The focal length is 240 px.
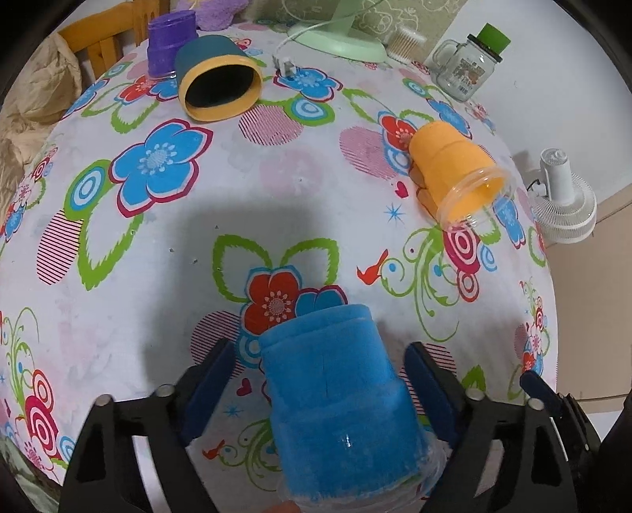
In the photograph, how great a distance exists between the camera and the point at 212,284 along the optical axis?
0.12m

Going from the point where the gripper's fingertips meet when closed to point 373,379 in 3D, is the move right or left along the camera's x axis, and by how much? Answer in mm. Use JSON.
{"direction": "right", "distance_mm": 21}

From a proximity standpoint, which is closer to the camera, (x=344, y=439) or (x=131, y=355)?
(x=344, y=439)

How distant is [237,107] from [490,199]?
23.3cm

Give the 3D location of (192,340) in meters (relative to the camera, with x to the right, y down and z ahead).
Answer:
(-0.067, 0.035, 0.114)

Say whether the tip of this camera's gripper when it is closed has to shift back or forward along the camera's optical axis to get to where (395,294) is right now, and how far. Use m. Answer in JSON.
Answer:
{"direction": "forward", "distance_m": 0.022}

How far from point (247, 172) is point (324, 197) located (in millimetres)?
55

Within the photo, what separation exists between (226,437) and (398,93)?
0.39m

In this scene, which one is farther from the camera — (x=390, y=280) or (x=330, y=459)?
(x=390, y=280)

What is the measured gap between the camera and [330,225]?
0.15 metres

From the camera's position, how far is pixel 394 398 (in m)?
0.08

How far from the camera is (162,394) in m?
0.07

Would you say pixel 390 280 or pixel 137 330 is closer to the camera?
pixel 137 330

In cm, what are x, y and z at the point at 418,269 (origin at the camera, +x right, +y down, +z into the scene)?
(7.1, -0.4, 16.3)

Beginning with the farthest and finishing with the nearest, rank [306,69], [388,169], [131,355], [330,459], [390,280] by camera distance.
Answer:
[306,69] > [388,169] > [390,280] > [131,355] > [330,459]

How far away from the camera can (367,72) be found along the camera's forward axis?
0.794 ft

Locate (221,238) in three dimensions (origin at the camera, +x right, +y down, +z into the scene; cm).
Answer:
(-5.7, -2.1, 13.3)

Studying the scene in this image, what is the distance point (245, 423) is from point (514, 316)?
25.0cm

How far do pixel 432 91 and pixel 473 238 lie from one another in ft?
0.94

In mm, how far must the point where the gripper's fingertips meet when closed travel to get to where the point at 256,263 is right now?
54

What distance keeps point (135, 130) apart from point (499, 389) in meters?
0.40

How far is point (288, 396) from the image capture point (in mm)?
81

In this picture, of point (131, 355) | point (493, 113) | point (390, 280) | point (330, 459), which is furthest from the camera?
point (493, 113)

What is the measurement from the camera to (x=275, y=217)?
0.15 metres

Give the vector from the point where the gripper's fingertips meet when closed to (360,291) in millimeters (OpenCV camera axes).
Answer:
(25, -25, 16)

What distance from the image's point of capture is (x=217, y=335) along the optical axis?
119 millimetres

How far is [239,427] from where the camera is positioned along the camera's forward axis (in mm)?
107
